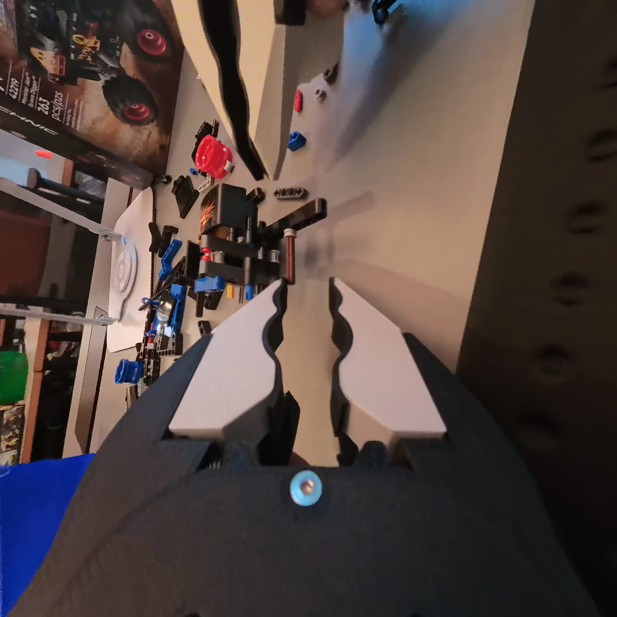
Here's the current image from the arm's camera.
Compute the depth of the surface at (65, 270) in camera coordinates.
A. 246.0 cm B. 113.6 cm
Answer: B.
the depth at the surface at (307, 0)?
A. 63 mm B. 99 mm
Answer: B.
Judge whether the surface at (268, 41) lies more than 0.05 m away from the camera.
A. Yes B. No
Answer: A.
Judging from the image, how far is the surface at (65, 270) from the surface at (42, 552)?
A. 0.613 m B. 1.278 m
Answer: B.
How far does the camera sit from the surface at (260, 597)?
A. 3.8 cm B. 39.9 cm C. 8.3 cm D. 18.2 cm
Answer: A.
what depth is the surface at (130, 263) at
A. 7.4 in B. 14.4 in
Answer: B.
